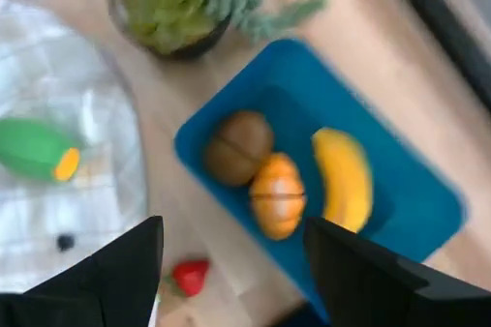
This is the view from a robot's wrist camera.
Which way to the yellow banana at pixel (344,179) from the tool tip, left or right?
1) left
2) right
2) right
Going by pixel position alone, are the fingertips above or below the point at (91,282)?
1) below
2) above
2) above
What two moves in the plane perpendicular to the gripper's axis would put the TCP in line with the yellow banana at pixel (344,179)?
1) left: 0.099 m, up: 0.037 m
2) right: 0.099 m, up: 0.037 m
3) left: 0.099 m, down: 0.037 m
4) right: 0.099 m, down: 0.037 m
4) right: 0.099 m, down: 0.037 m
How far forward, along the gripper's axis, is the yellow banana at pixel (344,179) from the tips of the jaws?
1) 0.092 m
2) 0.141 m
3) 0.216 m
2) 0.141 m
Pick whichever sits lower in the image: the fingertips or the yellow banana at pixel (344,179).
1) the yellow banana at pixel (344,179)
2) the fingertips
2) the fingertips
